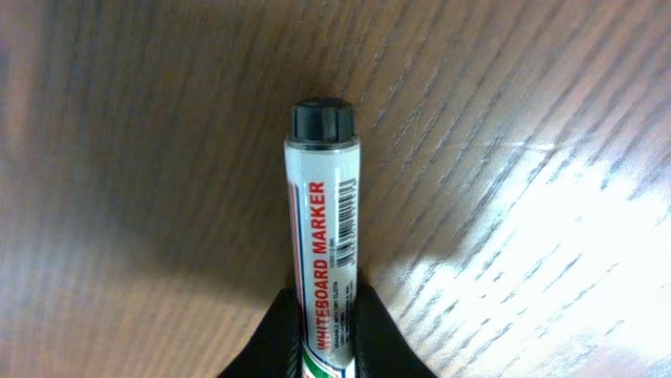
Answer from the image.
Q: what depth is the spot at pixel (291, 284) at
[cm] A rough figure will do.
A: ~10 cm.
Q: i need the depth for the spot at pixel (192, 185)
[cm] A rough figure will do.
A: ~9 cm.
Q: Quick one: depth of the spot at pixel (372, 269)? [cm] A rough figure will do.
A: ~9 cm.
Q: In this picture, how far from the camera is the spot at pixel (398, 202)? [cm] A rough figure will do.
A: ~8 cm.
